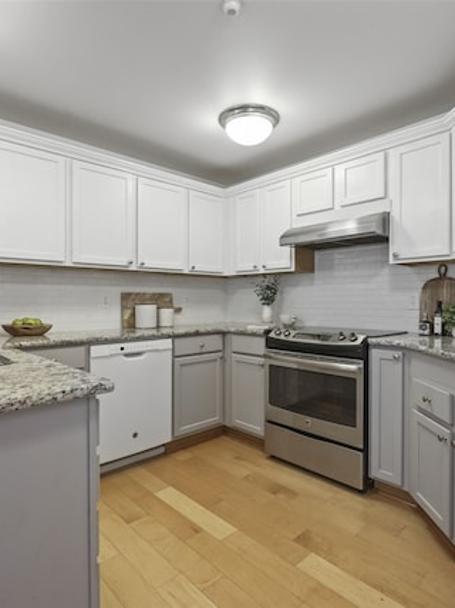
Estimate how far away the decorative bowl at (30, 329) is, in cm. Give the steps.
Endpoints: (2, 327), (52, 326)
Physical size ~ 34.9 cm
Size in the image = sqrt((52 - 2)**2 + (327 - 326)**2) = 50 px
Focal length ~ 370 px
Distance from the camera = focal length * physical size / size in the image = 370 * 34.9 / 50 = 258.3 cm
